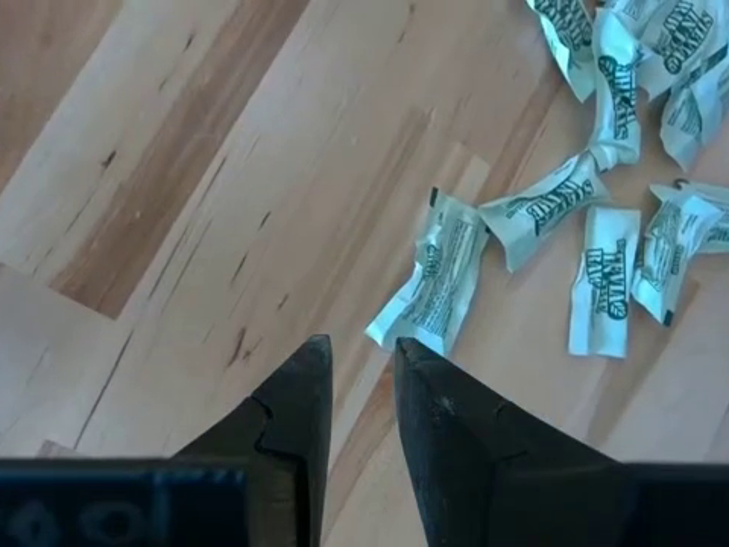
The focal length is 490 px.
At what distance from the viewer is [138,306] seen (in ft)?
0.475

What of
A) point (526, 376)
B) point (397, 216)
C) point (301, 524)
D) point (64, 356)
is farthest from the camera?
point (526, 376)

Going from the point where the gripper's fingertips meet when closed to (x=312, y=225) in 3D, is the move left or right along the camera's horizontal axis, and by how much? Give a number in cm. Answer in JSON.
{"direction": "left", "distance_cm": 1.9}

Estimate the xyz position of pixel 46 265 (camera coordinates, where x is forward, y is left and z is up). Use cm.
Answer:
(13.4, 9.2, 0.2)

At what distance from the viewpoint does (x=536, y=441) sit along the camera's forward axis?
6.5 centimetres

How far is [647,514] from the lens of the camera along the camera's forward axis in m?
0.038

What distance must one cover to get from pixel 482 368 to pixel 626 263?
7.7cm

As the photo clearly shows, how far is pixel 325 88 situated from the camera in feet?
0.535

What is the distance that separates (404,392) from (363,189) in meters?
0.088

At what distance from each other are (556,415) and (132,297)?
0.173 metres

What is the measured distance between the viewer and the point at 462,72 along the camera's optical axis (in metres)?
0.183

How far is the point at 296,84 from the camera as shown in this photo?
15.9 cm

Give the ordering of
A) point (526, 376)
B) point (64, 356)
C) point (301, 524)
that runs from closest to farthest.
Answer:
1. point (301, 524)
2. point (64, 356)
3. point (526, 376)

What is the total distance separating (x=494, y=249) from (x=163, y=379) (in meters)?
0.128

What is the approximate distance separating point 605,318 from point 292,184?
143mm

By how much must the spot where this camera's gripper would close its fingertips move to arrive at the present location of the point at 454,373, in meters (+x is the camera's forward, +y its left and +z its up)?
(-0.022, -0.015, 0.003)

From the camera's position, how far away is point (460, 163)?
185 millimetres

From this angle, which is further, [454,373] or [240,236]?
[240,236]

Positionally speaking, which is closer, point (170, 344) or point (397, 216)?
point (170, 344)

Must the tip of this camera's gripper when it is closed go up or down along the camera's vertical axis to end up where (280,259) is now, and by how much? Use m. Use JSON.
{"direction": "up", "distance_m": 0.025}

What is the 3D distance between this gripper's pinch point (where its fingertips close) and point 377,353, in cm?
6.8

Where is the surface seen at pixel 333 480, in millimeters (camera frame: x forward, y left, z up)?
(174, 11, -74)

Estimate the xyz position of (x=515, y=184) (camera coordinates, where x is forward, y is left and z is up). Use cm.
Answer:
(19.6, -5.8, 3.4)

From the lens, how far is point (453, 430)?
74mm

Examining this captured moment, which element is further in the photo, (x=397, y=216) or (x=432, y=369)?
(x=397, y=216)

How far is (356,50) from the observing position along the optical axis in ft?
0.546

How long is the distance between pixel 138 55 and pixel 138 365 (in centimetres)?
9.3
